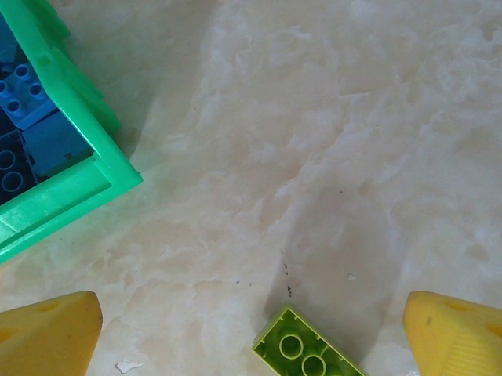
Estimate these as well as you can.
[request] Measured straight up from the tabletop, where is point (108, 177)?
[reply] 4.0 cm
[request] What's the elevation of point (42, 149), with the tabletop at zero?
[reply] 3.6 cm
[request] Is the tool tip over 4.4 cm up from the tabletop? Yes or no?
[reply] Yes
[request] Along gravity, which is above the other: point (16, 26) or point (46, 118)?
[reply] Point (16, 26)
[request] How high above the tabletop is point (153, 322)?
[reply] 0.0 cm
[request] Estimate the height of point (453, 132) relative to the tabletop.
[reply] 0.0 cm
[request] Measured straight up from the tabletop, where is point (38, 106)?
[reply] 4.2 cm
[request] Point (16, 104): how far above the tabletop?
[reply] 4.2 cm
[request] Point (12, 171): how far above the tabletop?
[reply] 2.5 cm
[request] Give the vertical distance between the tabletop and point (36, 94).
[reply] 4.7 cm
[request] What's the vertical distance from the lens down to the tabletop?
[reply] 20.6 cm
